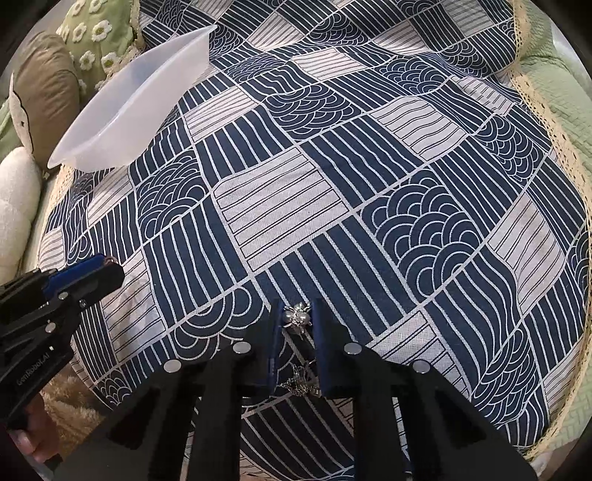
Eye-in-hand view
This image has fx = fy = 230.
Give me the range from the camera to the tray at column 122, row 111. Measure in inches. approximately 5.2 inches
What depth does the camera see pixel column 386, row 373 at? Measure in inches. approximately 2.4 inches
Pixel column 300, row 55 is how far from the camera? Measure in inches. approximately 8.8 inches
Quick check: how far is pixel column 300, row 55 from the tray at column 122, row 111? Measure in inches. approximately 9.0 inches
